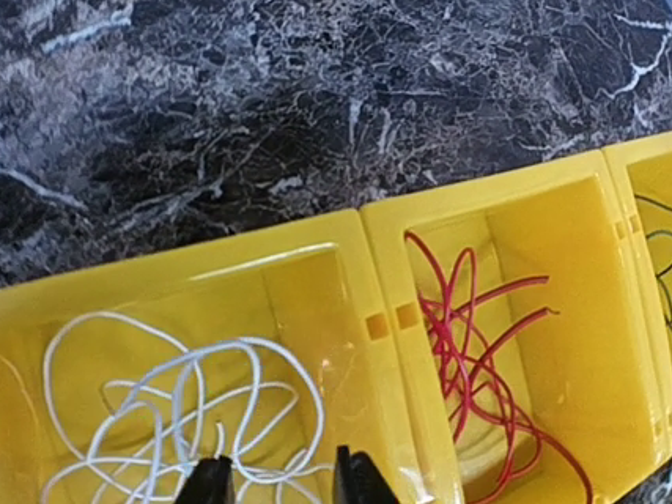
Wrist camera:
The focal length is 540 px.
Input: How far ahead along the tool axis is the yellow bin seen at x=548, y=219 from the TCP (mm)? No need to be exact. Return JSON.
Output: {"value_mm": 130}
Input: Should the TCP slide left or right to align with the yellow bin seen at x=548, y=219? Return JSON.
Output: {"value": "right"}
